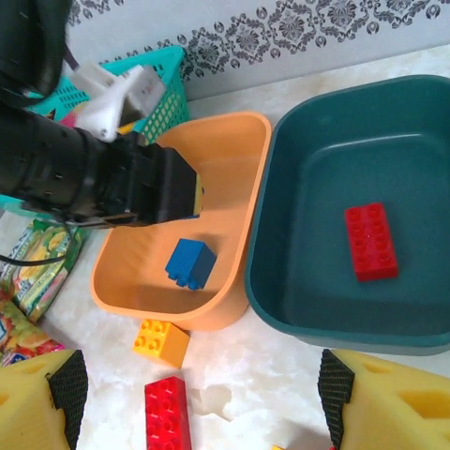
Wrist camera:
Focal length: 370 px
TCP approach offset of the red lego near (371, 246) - 19.7 cm.
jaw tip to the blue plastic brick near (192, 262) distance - 27.0 cm.
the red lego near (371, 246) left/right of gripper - Right.
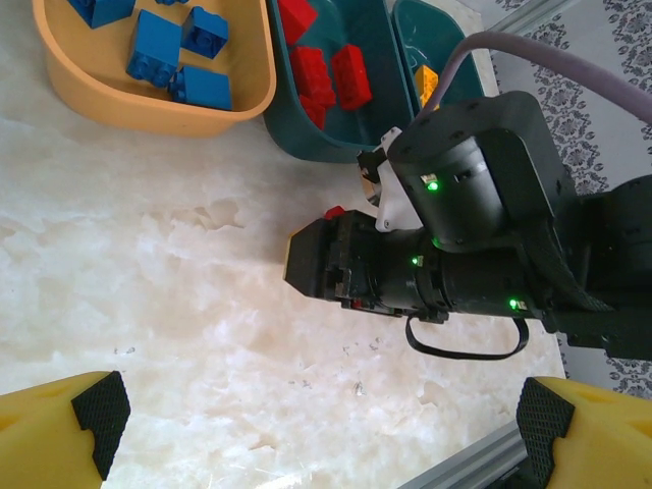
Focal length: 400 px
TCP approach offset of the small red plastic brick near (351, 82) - 41.3 cm.
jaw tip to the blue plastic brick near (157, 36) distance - 31.2 cm.
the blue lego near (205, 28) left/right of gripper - Left.
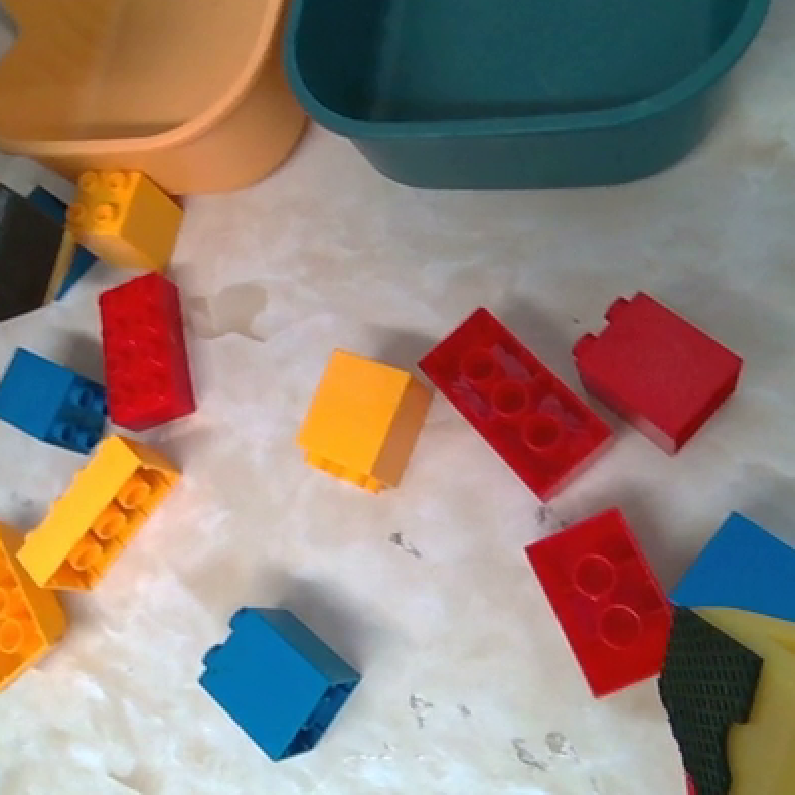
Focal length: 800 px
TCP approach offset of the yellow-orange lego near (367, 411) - 17.2 cm.
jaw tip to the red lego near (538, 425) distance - 18.8 cm.
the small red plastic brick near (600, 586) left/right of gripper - Right.
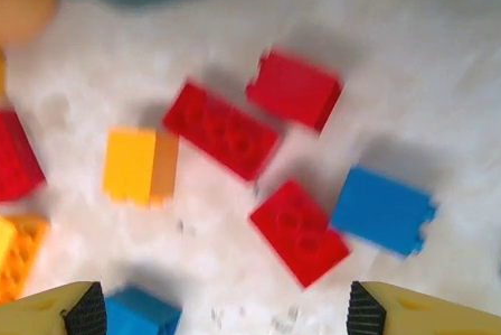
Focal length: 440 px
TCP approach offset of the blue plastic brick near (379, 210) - 10.2 cm.
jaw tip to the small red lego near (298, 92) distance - 14.7 cm.
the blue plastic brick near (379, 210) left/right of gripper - Right.
